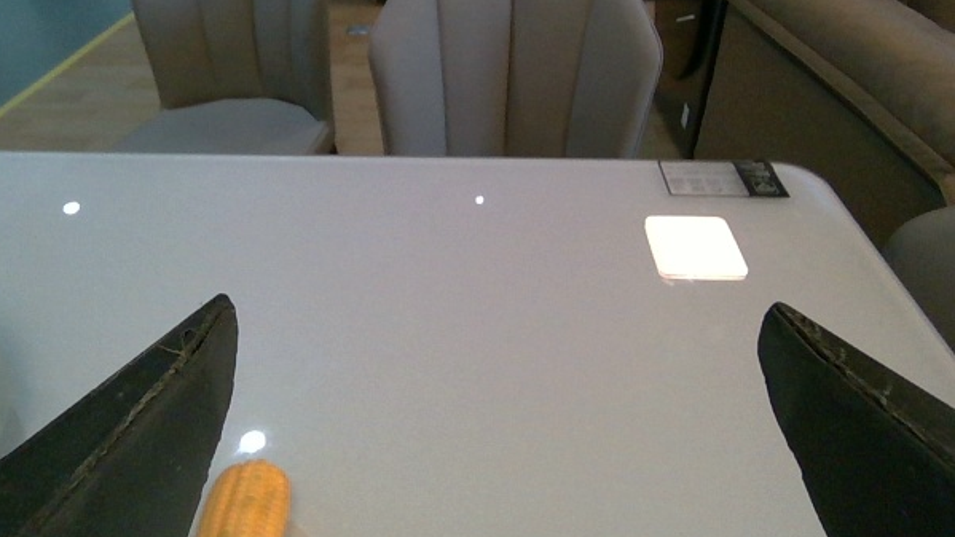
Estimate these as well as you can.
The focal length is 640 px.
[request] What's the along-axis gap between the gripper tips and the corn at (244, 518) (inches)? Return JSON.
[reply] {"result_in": 5.7}
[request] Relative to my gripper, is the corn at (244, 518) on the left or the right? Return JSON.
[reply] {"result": "left"}
